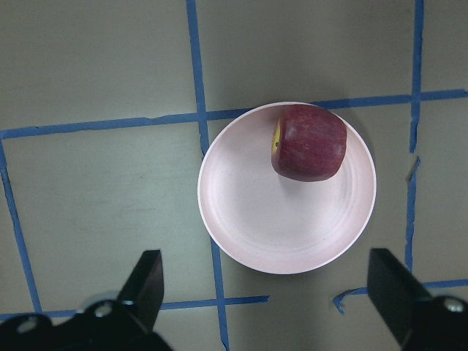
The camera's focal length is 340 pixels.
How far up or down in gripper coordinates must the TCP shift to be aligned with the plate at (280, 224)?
down: 7.4cm
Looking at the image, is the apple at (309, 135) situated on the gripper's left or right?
right
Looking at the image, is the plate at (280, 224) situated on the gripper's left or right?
right
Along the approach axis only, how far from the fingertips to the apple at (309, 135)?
16.7cm
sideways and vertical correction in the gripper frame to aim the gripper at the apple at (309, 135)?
right: 4.8cm / up: 4.1cm
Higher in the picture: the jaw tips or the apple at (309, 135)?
the apple at (309, 135)
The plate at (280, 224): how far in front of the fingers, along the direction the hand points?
24.4cm
